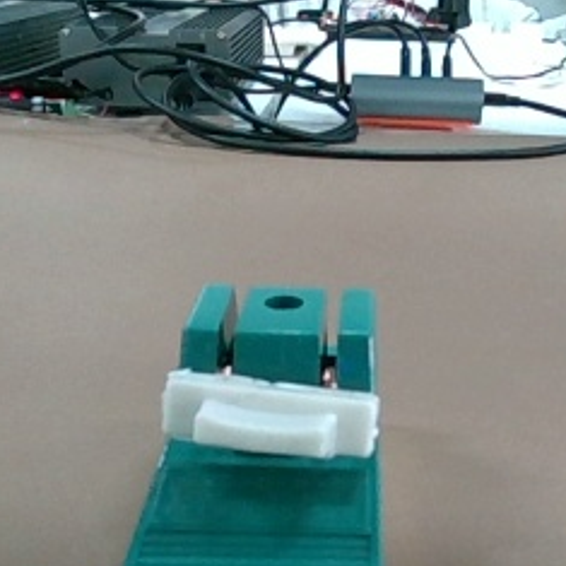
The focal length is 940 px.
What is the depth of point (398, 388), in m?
0.28
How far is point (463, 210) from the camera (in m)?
0.46
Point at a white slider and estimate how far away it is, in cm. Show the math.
Location: (237, 413)
Endpoints: (162, 403), (377, 431)
Span in the image = √((377 - 162)² + (431 - 403)²) = 217 px
Actual span ≈ 3.9 cm
Depth = focal length × actual span / span in the image = 940 × 3.9 / 217 = 16.9 cm
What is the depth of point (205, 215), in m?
0.43
